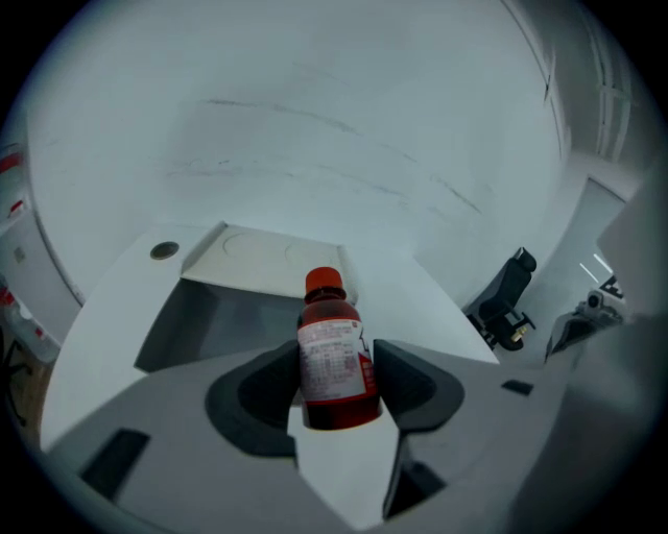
the surface at column 208, row 162 depth (from camera): 24.5cm
range to the surface at column 227, row 201: 31.1cm
greater camera distance (the surface at column 442, row 277, the surface at column 432, row 339): the surface at column 442, row 277
camera-to-surface at column 307, row 166 distance: 31.7cm
true distance the surface at column 255, row 134 to the surface at column 307, row 166: 13.2cm
front-most of the surface at column 347, row 200, the surface at column 255, row 134: the surface at column 255, row 134
